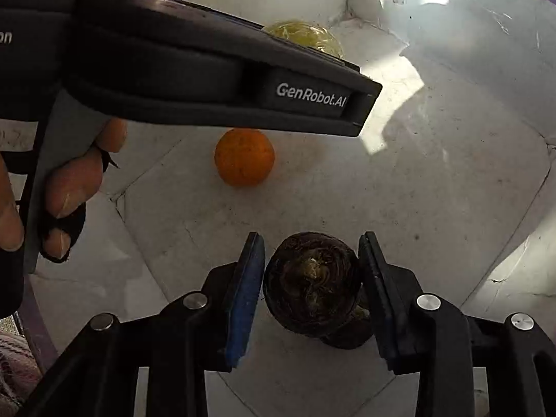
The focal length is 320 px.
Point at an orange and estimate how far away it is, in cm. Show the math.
Pixel: (244, 153)
Edge pixels: (214, 157), (274, 157)
Size in the image = 274 - 214 = 60 px
Real size: about 4.0 cm
Distance = focal length * real size / size in the image = 320 * 4.0 / 60 = 21.3 cm
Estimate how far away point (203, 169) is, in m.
0.237
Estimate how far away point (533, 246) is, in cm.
14.2
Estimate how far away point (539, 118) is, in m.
0.201
